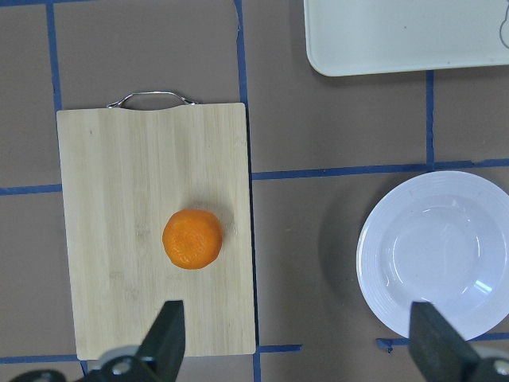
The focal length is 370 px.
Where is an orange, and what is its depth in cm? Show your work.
Position in the image: (193, 232)
Edge pixels: (162, 238), (221, 238)
Size in the image = 221 - 162 = 59 px
True size ≈ 6.8 cm
Distance from the camera = focal length * true size / size in the image = 370 * 6.8 / 59 = 42.6 cm
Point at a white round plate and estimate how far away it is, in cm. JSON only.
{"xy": [432, 246], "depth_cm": 49.1}
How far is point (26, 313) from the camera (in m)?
0.506
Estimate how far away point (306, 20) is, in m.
0.464
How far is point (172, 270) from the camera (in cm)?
49.1
